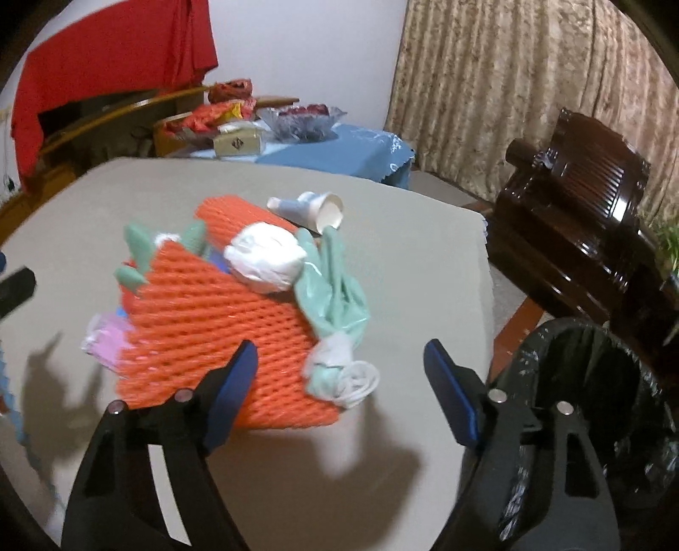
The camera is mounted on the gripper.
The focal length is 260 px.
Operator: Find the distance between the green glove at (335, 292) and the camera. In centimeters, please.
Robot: about 19.2cm
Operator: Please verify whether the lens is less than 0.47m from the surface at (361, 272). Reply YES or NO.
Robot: YES
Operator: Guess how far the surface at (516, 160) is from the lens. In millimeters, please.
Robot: about 859mm
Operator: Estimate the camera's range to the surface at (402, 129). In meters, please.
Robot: about 2.070m
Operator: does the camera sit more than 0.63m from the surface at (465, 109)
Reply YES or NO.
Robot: YES
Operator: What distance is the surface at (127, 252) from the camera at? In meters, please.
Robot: about 0.266m
